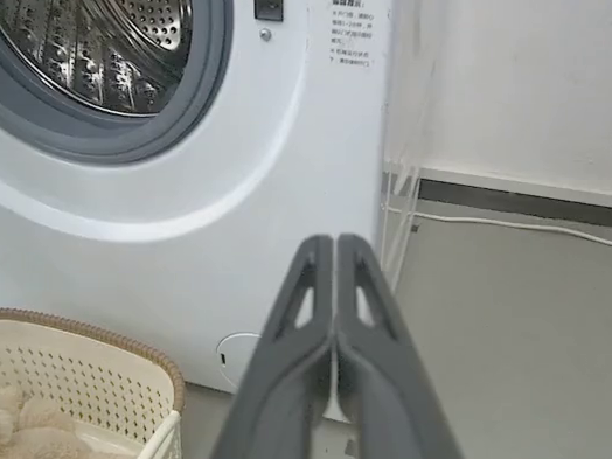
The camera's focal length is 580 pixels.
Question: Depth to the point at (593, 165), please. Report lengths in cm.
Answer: 94.3

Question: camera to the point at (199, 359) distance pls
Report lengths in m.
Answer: 0.664

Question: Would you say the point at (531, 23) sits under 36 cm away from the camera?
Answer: No

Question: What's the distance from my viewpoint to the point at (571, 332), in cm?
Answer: 80.7

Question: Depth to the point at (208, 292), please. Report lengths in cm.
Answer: 59.4

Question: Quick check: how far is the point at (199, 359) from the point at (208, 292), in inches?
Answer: 4.4

